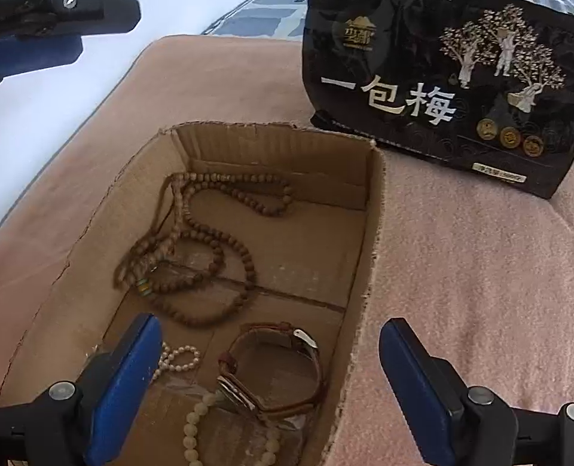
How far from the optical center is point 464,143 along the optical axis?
26.0 cm

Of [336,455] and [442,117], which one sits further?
[442,117]

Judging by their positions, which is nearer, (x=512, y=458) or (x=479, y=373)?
(x=512, y=458)

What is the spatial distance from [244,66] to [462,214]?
0.308 m

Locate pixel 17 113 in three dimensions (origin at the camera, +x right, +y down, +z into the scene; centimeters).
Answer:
(-30.1, -13.3, 31.4)

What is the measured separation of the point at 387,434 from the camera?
0.588 feet

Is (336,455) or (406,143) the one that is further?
(406,143)

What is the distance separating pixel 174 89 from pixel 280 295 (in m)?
0.307

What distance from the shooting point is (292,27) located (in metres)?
0.505

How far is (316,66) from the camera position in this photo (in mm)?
279

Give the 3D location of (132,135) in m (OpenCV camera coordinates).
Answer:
(-0.167, -0.105, 0.366)

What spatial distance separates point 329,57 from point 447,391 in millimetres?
263

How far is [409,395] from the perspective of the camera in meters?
0.089

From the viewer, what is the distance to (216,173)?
0.290 m

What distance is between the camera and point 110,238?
0.231m

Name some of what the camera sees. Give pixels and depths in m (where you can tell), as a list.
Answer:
- shiny metal-cased watch [269, 372]: 0.206 m
- cardboard box [375, 223]: 0.195 m
- wooden bead necklace [203, 241]
- bed [532, 313]: 0.204 m

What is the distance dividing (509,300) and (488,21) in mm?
191

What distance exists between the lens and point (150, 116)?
1.259 feet
